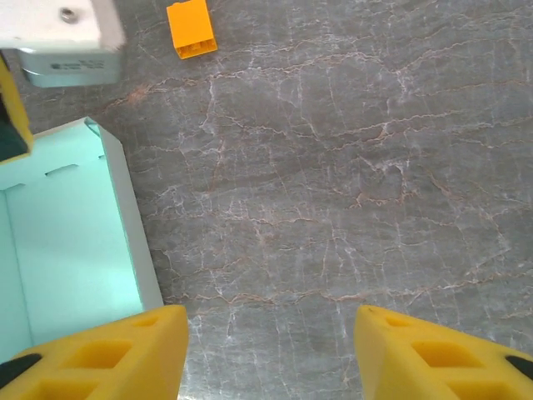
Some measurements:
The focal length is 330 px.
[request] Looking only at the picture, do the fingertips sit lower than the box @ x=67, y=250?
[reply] yes
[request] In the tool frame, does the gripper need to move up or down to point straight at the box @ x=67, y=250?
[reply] down
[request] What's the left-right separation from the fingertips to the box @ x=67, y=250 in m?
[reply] 0.153 m to the left
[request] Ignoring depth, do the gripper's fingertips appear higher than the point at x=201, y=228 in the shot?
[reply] no
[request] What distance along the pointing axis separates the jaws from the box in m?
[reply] about 0.132 m
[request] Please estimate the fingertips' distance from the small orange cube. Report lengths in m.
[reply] about 0.237 m
